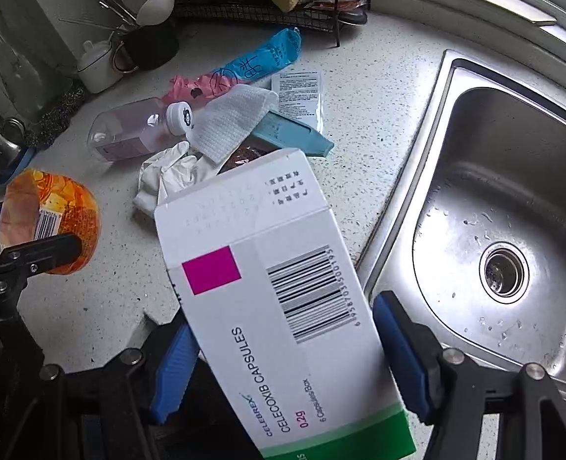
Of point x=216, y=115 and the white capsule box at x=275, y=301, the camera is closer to the white capsule box at x=275, y=301.
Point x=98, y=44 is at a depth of 0.368 m.
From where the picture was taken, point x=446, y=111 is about 0.295 m away.
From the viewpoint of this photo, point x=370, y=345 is 0.088 m away.
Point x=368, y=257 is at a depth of 0.245 m.
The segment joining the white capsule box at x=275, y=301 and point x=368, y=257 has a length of 0.173 m.
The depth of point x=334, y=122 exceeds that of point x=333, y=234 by 0.216 m.
